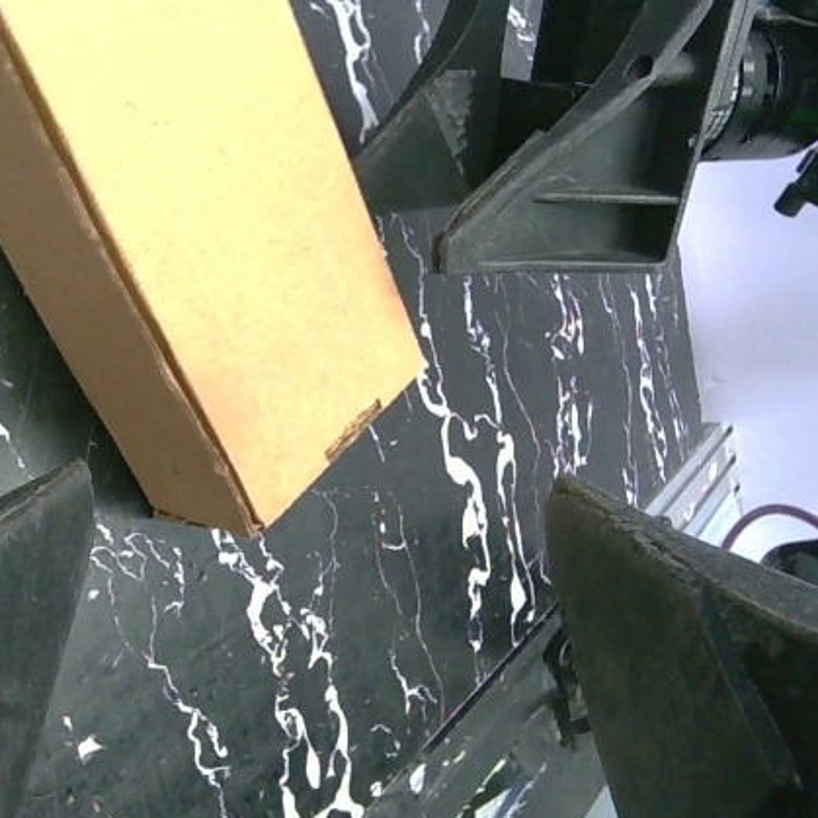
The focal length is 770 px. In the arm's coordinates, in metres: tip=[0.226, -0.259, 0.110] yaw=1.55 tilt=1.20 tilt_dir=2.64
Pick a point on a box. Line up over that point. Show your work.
Box: pixel (114, 79)
Where the gripper would land: (51, 486)
Offset right in the picture: about -0.019 m, after correcting for the viewing angle (in raw pixels, the point is right of the landing spot)
Offset up in the picture: about 0.094 m
Picture right, in the arm's axes = (cos(yaw), sin(yaw)) = (cos(1.55), sin(1.55)) = (0.021, 1.000)
Picture up, in the arm's axes = (-sin(yaw), cos(yaw)) = (-1.000, 0.021)
Move = offset right * picture right + offset up * picture up = -0.019 * (0.021, 1.000) + 0.094 * (-1.000, 0.021) = (-0.094, -0.017) m
Target = tip + move = (0.226, -0.259) + (-0.094, -0.017) = (0.132, -0.276) m
Distance to move = sqrt((-0.094)^2 + (-0.017)^2) = 0.096 m
Lined up before moving (within 0.02 m)? 0.096 >= 0.02, so no
